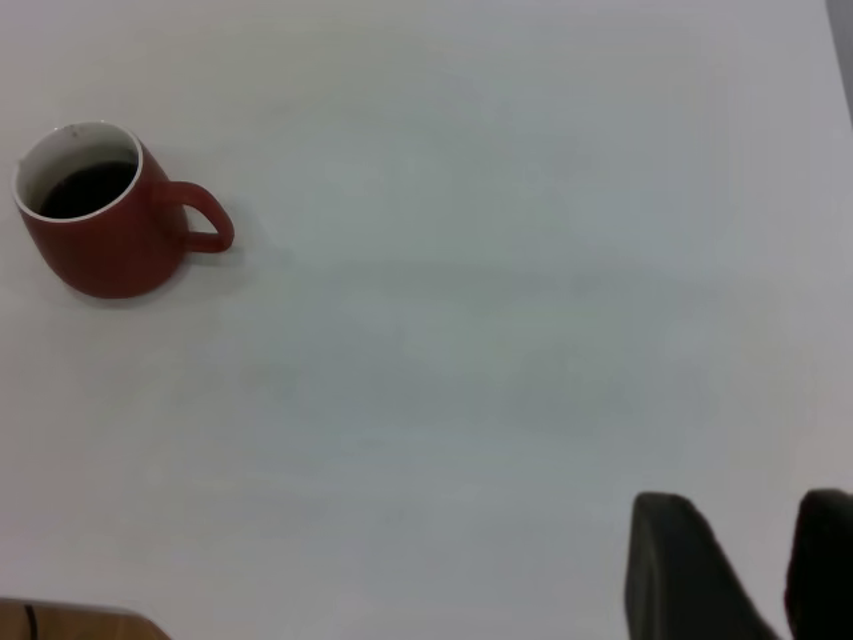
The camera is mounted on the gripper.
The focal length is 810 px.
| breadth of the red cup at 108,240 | 9.3 cm |
